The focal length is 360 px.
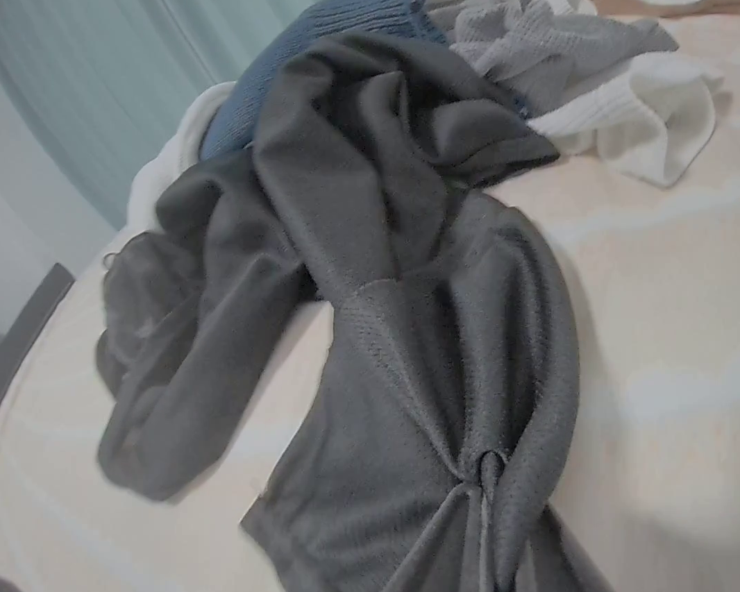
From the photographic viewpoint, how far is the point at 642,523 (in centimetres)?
5.7

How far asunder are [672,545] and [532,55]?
0.20m

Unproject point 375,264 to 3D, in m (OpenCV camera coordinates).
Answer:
(0.002, -0.011, 0.125)

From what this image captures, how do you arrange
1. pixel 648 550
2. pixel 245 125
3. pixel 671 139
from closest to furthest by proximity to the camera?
pixel 648 550, pixel 671 139, pixel 245 125

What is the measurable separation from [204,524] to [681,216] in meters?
0.23

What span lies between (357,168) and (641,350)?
12.5 centimetres

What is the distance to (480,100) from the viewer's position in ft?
0.52

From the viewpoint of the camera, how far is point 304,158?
0.15 meters

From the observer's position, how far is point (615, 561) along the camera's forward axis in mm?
56

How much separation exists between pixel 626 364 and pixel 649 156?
9.6 cm

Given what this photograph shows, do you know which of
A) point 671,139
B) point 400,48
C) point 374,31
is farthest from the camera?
point 374,31

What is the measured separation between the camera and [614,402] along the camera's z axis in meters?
0.08

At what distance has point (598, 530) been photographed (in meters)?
0.06

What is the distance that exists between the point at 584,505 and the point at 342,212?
0.12 metres

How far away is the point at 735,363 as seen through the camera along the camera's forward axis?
0.06m

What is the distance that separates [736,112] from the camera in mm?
109

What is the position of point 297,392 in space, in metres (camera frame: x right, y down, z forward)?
(-0.033, 0.041, 0.159)

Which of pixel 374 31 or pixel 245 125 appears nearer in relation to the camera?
pixel 374 31

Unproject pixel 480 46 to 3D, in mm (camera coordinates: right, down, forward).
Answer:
(51, -135, 164)

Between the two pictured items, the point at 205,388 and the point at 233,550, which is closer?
the point at 233,550

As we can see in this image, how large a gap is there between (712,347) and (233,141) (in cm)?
27.0

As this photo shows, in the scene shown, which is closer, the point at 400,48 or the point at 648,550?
the point at 648,550

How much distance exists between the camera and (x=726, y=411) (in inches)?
2.25
